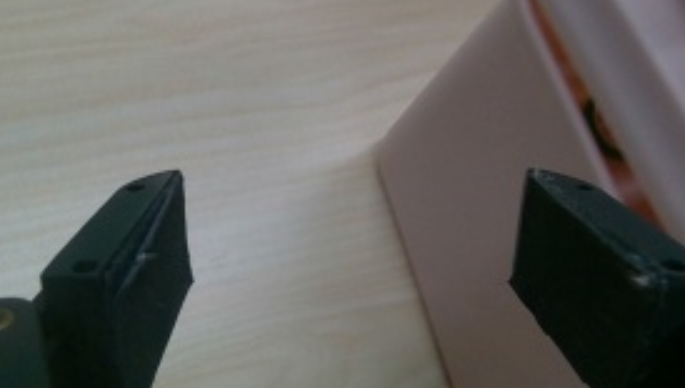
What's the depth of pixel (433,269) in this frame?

0.234 m

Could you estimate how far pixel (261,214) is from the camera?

0.238 m

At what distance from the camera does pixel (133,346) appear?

0.073 m

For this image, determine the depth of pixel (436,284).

0.235 m

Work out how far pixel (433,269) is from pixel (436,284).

0.007 m

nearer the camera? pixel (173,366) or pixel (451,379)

pixel (173,366)

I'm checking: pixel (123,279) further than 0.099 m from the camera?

no

